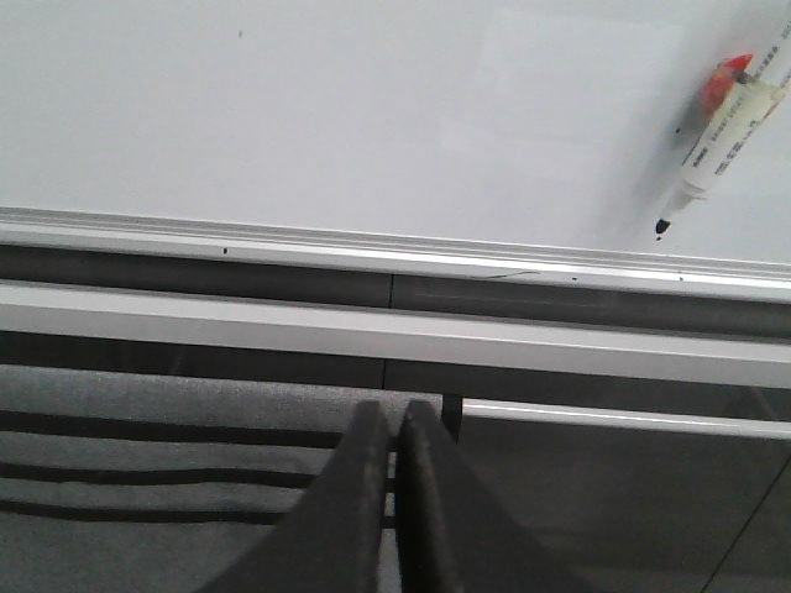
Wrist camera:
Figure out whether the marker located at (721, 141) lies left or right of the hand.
right

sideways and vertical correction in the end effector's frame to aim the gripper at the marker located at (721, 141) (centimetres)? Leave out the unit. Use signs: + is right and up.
12.5, 3.6

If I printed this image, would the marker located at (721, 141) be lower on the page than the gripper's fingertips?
no

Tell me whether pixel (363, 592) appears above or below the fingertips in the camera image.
below

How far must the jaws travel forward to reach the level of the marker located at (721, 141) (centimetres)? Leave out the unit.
13.5

